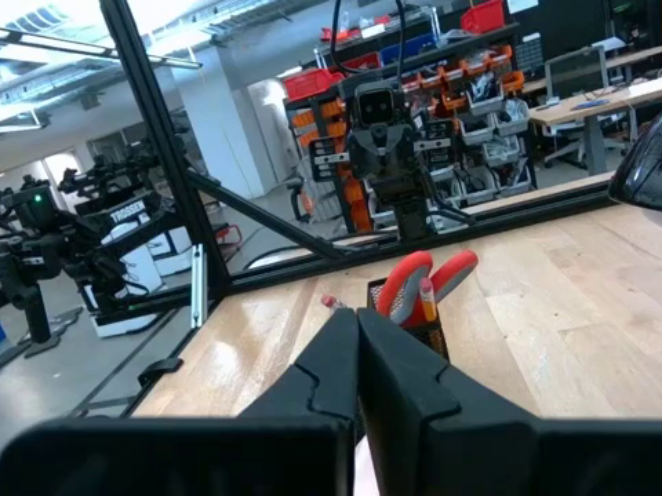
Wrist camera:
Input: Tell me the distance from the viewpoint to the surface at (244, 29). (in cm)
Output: 506.3 centimeters
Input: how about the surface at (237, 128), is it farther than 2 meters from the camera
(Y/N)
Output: Y
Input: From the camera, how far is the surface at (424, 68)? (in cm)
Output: 223.0 centimeters
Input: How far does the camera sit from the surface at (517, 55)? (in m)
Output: 2.161 meters
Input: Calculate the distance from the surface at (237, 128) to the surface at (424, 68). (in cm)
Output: 338.1 centimeters
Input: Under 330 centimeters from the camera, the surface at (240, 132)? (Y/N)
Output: N
